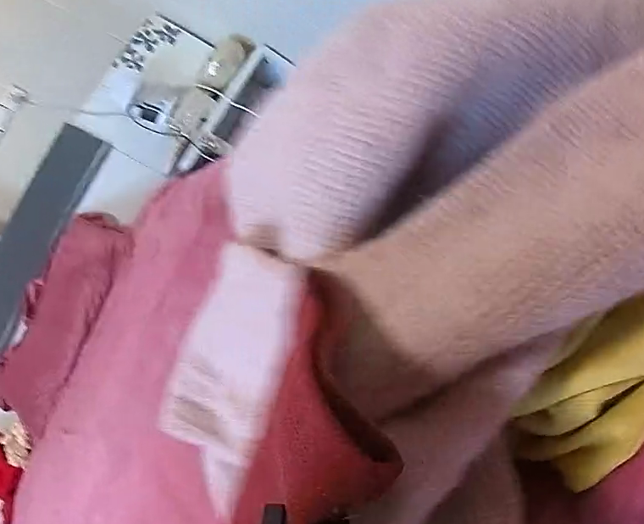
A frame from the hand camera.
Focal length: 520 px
[INFO] range the surface at x=631, y=500 to the surface at x=102, y=151: 6.1 ft
[INFO] depth at the surface at x=102, y=151: 5.6 ft
[INFO] closer one (the surface at x=12, y=503, the surface at x=328, y=516): The surface at x=328, y=516
[INFO] the surface at x=557, y=477 depth from viewpoint: 0.5 ft
[INFO] farther object (the surface at x=631, y=500 | the surface at x=177, y=69): The surface at x=177, y=69
